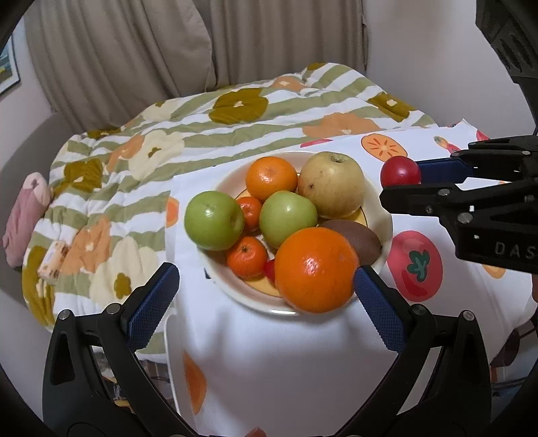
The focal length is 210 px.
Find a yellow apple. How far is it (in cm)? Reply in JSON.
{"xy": [331, 188], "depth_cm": 18.2}
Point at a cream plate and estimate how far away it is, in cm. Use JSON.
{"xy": [387, 222], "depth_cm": 17.7}
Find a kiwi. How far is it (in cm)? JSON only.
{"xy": [356, 235], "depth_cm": 16.3}
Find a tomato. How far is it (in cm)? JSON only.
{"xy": [400, 170], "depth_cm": 11.5}
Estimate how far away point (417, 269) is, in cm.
17.1
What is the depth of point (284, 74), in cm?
113.4
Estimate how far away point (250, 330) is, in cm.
16.1
